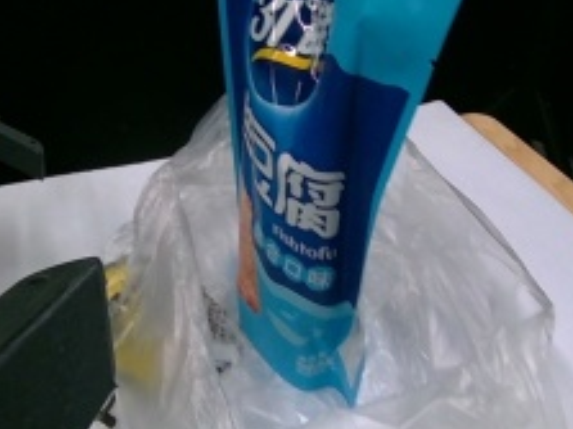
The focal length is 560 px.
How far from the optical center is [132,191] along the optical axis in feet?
1.620

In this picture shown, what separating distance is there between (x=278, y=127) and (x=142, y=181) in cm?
28.8

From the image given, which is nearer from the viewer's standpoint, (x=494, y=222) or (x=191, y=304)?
(x=191, y=304)

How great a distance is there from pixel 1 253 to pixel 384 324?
294 millimetres

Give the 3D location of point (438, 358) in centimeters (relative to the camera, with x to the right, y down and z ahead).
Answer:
(9.5, 9.0, 34.2)

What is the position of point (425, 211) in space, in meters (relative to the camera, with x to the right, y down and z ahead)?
(0.087, -0.002, 0.345)

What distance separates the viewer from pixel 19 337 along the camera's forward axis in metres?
0.068

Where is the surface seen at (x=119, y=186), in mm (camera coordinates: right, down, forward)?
(-146, -25, 500)

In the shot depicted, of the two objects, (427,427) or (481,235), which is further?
(481,235)

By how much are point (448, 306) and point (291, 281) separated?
12.9cm

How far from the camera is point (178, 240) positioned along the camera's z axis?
309mm

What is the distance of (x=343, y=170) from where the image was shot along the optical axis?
0.233 meters

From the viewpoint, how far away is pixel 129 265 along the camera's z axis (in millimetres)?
339

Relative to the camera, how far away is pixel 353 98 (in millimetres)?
215

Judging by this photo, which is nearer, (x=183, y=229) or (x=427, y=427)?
(x=427, y=427)

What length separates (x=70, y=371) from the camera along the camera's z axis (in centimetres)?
7.8

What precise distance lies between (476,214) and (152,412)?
21.1 cm

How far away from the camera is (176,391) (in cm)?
25.1

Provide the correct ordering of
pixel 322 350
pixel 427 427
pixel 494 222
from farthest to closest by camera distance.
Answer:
pixel 494 222 → pixel 322 350 → pixel 427 427

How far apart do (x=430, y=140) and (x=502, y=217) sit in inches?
5.10

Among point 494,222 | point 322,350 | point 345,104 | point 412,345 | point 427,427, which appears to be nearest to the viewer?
point 345,104

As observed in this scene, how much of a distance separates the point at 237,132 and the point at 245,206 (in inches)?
1.78

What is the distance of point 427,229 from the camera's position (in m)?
0.342
